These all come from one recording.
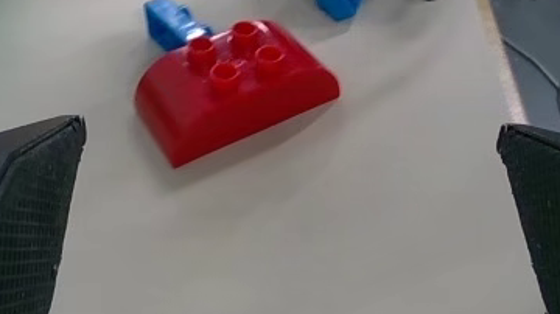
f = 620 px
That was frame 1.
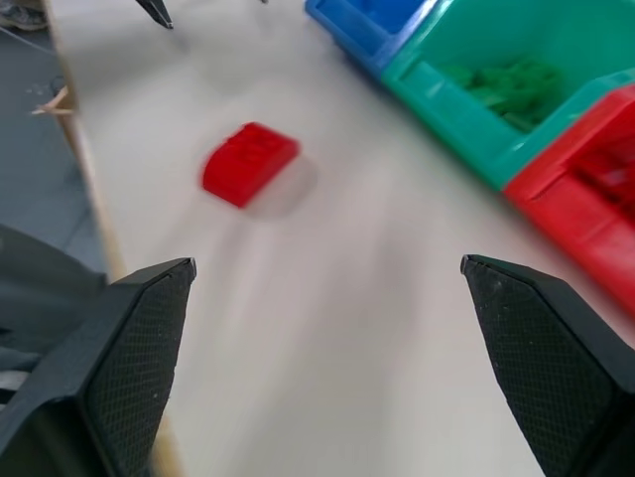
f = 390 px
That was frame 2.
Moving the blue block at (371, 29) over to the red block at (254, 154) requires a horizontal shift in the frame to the left.
